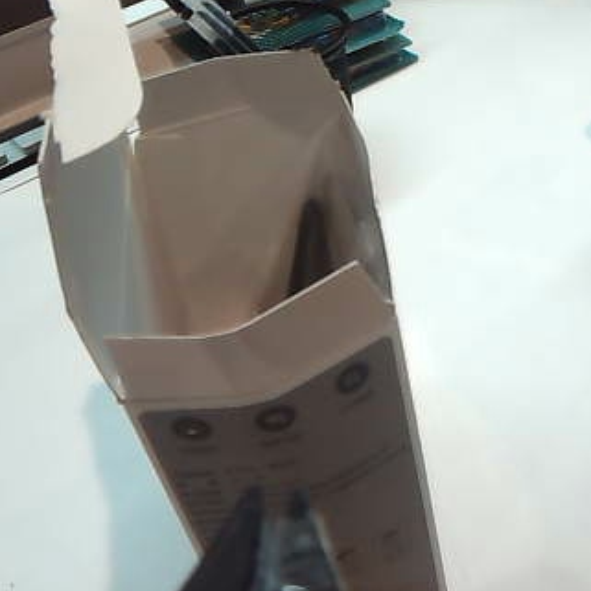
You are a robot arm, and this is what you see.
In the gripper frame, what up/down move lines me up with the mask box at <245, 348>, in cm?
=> 5.5 down
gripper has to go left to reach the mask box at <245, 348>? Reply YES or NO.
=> YES
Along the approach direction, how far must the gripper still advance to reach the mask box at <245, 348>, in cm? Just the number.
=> 9.6
